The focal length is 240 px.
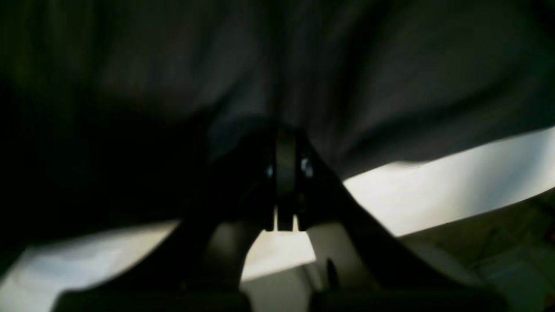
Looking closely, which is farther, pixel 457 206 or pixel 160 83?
pixel 457 206

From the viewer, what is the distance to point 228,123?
11.7 centimetres

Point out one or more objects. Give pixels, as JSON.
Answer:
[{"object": "table", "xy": [435, 191]}]

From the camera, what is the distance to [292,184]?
0.321 feet

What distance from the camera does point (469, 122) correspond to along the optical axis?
0.145m

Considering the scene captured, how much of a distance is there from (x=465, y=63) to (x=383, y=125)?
0.178 feet

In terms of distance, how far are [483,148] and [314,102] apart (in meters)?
0.134

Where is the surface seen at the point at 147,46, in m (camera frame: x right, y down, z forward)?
(-0.051, -0.044, 0.096)

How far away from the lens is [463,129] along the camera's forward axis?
0.147 meters

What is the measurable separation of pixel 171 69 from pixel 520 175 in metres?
0.261

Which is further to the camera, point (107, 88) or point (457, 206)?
point (457, 206)

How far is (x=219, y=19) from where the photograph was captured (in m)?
0.096

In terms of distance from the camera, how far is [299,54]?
10.9 centimetres

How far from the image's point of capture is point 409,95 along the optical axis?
13.0 centimetres

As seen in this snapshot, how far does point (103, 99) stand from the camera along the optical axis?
0.335 feet

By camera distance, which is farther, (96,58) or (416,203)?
(416,203)

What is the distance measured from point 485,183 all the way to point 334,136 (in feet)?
0.466

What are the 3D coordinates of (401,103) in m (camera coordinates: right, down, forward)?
(0.069, -0.029, 0.131)
